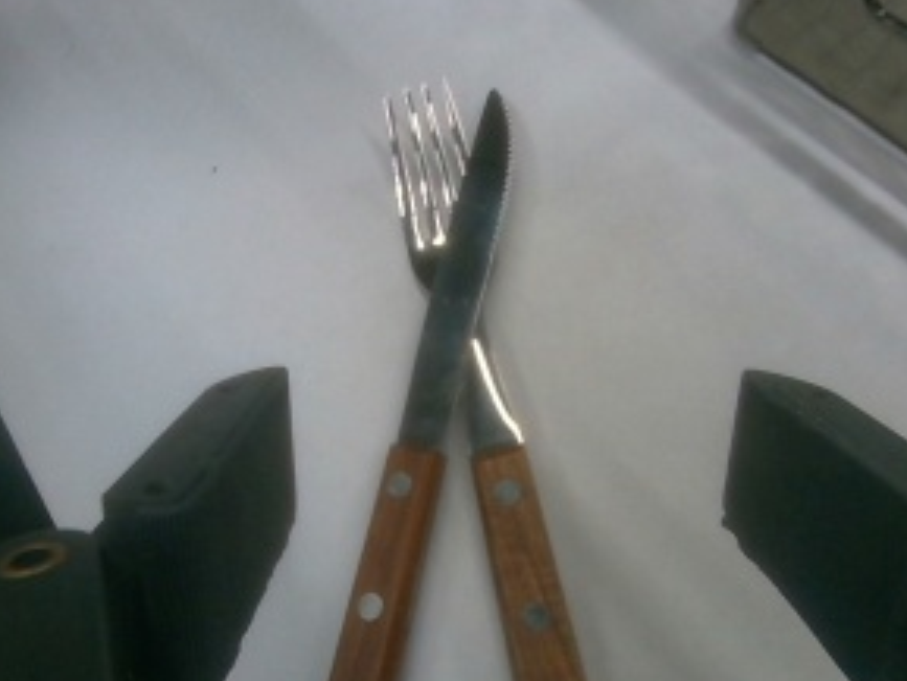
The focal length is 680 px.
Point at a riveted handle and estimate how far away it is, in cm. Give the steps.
Position in the image: (378, 622)
Edges: (354, 590), (412, 604)
Apparent size = √((412 − 354)² + (604 − 590)²) = 60 px
Actual size ≈ 1.3 cm
Depth = focal length × actual size ÷ apparent size = 680 × 1.3 ÷ 60 = 14.7 cm
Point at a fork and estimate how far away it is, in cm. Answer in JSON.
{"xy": [557, 670], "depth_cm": 13.9}
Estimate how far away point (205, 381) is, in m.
0.185
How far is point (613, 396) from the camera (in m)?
0.168
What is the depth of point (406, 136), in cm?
20.4
